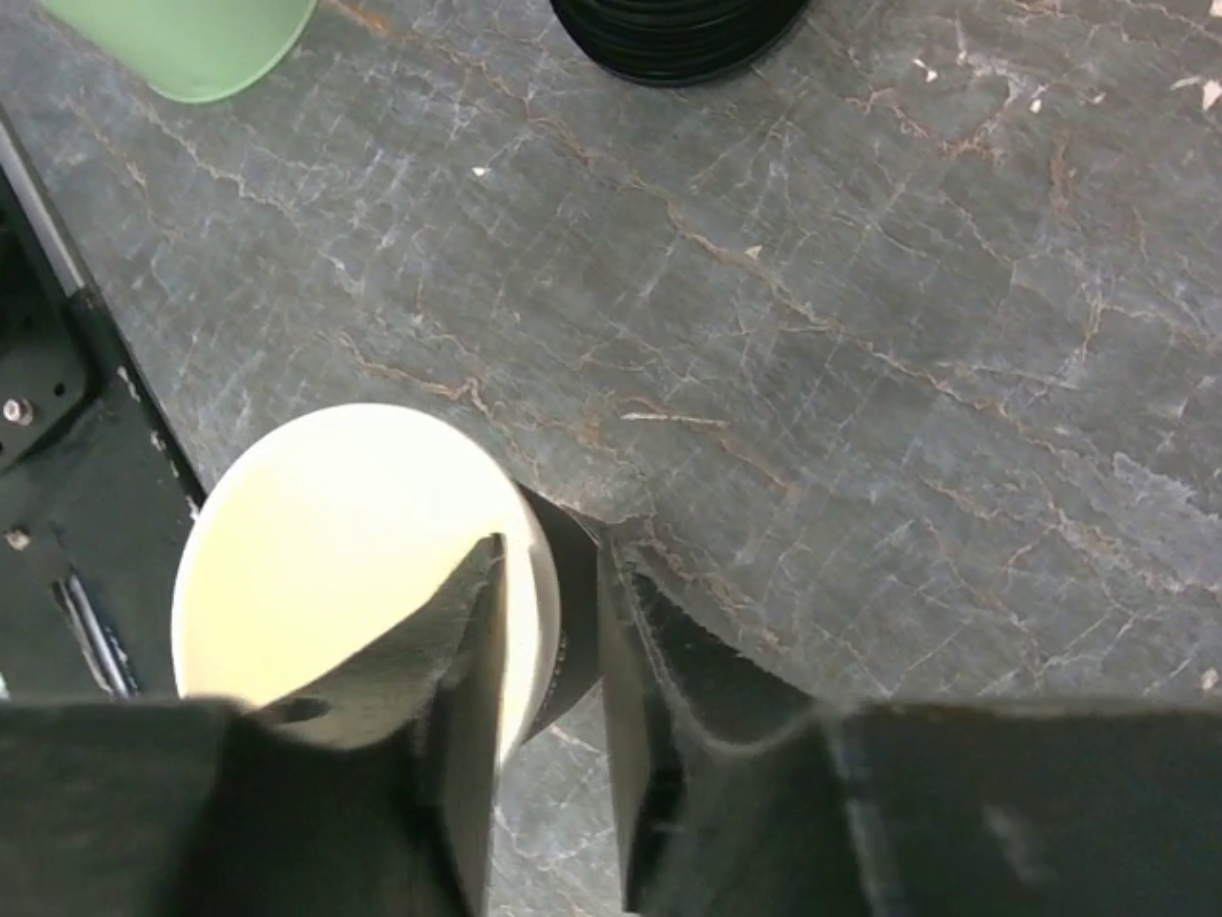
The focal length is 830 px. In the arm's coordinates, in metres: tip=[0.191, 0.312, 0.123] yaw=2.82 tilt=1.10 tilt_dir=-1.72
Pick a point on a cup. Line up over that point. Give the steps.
Cup: at (348, 511)
Where the gripper would land: (566, 556)
Offset right in the image ~ -0.052 m
Offset up in the image ~ 0.012 m
Image right, in the arm's axes = (cos(yaw), sin(yaw)) = (cos(2.82), sin(2.82)) = (-0.949, 0.316)
Image up, in the arm's axes = (-sin(yaw), cos(yaw)) = (-0.316, -0.949)
Move = offset right * image right + offset up * image up = -0.052 * (-0.949, 0.316) + 0.012 * (-0.316, -0.949) = (0.046, -0.028) m
Target = tip + move = (0.191, 0.312) + (0.046, -0.028) = (0.237, 0.284) m
Distance to move = sqrt(0.046**2 + (-0.028)**2) = 0.054 m
Lined up before moving (within 0.02 m)? 0.054 >= 0.02, so no
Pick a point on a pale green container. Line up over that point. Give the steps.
Pale green container: at (203, 46)
Where the gripper would land: (566, 556)
Offset right in the image ~ -0.176 m
Offset up in the image ~ 0.210 m
Image right, in the arm's axes = (cos(yaw), sin(yaw)) = (cos(2.82), sin(2.82)) = (-0.949, 0.316)
Image up, in the arm's axes = (-sin(yaw), cos(yaw)) = (-0.316, -0.949)
Move = offset right * image right + offset up * image up = -0.176 * (-0.949, 0.316) + 0.210 * (-0.316, -0.949) = (0.101, -0.255) m
Target = tip + move = (0.191, 0.312) + (0.101, -0.255) = (0.292, 0.057) m
Distance to move = sqrt(0.101**2 + (-0.255)**2) = 0.274 m
Lined up before moving (within 0.02 m)? 0.274 >= 0.02, so no
